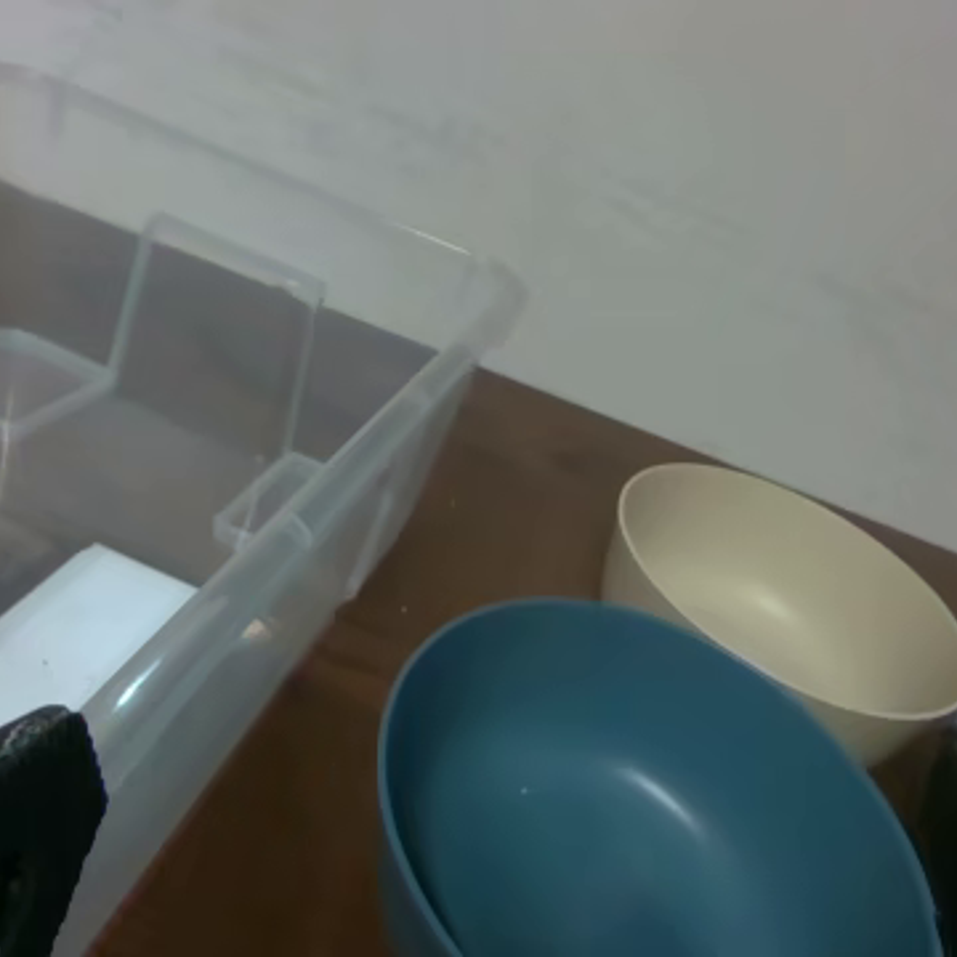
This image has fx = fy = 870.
Is the white bowl at column 737, row 559 closer to the image's left edge than to its right edge?
No
A person stands in front of the camera, facing it. Which of their hands, left or right, is nearer to the container at column 65, row 368?
Right
Would the container at column 65, row 368 appear on the left or right if this photo were shown unmirrored?
Left
